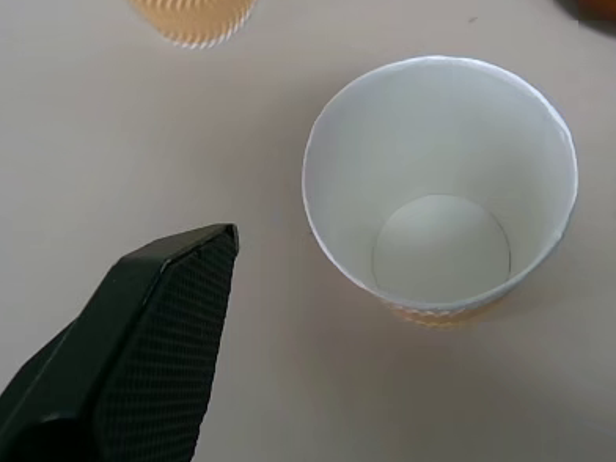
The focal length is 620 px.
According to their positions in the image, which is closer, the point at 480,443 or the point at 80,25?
the point at 480,443

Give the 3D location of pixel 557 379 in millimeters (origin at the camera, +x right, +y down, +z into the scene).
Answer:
(89, 54, 216)

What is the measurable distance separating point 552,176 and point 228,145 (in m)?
0.15

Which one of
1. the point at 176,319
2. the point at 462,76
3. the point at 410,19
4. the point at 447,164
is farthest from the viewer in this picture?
the point at 410,19

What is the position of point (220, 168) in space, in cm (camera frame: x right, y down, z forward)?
(-3.7, -2.7, 27.6)

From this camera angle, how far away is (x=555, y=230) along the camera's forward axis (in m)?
0.15

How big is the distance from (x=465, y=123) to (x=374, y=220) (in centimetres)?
5.8

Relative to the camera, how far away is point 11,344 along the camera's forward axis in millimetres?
277

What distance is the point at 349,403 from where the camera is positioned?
22.9cm

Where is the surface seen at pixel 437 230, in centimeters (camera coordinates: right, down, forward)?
(5.1, 0.0, 24.0)

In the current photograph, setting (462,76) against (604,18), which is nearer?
(462,76)

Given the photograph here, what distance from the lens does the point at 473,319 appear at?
0.23 meters

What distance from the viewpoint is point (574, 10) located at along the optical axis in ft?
0.85

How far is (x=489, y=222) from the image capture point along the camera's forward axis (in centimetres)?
23.8

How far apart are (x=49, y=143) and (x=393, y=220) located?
16.9cm

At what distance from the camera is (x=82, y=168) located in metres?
0.29

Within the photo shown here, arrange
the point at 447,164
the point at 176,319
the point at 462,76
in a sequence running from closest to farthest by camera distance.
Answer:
the point at 176,319
the point at 462,76
the point at 447,164

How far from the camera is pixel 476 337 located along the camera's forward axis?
0.746 ft

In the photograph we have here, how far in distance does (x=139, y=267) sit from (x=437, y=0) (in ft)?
0.79

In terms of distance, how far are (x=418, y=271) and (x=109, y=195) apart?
143 mm

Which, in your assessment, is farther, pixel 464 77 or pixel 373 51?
pixel 373 51

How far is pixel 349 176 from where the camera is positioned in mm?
199

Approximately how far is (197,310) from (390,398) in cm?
15.4
